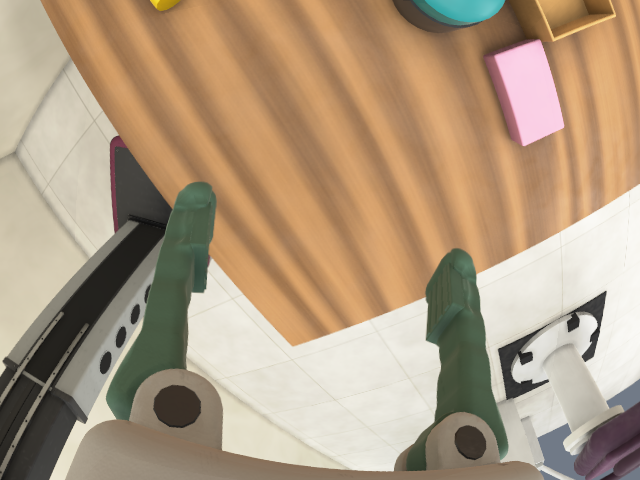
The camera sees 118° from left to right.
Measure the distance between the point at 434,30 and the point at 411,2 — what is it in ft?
0.13

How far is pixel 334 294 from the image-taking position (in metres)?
0.33

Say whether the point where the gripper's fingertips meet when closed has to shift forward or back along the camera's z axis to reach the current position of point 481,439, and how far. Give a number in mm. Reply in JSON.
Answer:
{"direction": "back", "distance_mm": 80}

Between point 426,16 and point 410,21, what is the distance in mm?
35

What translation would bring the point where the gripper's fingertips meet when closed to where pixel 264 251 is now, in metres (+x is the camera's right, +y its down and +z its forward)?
(-0.059, 0.010, 0.167)

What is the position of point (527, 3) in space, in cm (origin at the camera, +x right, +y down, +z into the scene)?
(15.6, -17.7, 14.8)

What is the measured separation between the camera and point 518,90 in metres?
0.19

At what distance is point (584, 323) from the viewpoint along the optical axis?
4.451 feet

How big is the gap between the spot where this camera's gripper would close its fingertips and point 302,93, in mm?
147

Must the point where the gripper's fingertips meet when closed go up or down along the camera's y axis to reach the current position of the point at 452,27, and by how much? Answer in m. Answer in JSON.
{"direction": "up", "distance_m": 0.141}

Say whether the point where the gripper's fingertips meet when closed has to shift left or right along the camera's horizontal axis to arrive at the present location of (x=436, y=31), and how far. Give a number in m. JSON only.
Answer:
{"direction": "right", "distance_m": 0.082}

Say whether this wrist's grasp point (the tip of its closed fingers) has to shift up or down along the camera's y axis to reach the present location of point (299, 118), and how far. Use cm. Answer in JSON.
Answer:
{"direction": "up", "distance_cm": 9.8}

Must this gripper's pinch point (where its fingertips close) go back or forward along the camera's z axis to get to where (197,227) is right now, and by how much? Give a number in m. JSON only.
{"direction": "back", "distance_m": 0.036}

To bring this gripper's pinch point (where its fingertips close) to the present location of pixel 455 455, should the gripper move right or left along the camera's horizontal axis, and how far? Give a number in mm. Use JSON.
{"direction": "right", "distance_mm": 25}

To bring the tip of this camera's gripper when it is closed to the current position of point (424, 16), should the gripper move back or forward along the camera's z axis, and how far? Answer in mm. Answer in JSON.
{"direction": "forward", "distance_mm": 22}

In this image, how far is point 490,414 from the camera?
0.07m

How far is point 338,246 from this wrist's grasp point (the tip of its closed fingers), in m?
0.16

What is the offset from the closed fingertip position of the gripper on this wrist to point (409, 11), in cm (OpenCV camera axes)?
(5.7, -15.8, 3.2)

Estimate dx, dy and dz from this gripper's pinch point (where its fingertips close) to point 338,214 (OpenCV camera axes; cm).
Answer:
(1.2, -2.4, 14.3)

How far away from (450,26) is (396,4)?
0.160ft
